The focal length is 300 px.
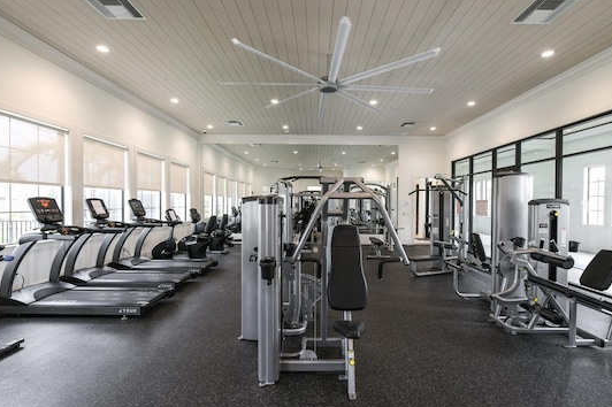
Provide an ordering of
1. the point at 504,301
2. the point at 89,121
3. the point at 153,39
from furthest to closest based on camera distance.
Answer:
the point at 89,121 → the point at 153,39 → the point at 504,301

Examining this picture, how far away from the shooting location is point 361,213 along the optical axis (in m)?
12.7

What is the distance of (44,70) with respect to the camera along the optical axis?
4.42 metres

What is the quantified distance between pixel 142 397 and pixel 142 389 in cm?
11

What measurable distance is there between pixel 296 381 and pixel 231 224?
7.75 m

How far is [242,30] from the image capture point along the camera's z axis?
3.72 metres

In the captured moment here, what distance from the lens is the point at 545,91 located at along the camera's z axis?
5122 millimetres

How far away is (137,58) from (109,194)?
2.83m

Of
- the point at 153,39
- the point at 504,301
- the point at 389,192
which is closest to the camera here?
the point at 504,301

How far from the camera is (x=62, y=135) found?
4.90m

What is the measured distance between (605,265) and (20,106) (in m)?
6.92

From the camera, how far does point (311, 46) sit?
399 centimetres

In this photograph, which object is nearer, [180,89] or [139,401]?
[139,401]

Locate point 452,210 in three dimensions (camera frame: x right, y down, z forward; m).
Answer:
(3.22, 0.16, 6.47)

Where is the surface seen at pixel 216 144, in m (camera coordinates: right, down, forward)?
(-2.93, -1.96, 10.15)

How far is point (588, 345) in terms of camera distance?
2.83 meters

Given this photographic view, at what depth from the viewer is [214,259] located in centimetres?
701

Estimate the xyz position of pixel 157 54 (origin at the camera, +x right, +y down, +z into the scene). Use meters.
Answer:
(-2.13, -2.15, 4.45)

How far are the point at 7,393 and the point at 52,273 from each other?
234cm

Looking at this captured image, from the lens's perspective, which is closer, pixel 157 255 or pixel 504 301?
pixel 504 301

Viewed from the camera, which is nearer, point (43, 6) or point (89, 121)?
point (43, 6)

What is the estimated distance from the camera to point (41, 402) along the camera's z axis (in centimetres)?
214

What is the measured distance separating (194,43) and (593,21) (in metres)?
4.79
